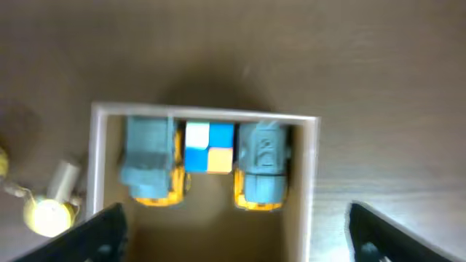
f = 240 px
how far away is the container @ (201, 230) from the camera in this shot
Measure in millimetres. 305
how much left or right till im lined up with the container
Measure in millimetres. 39 to the left
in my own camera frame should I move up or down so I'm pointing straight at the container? down
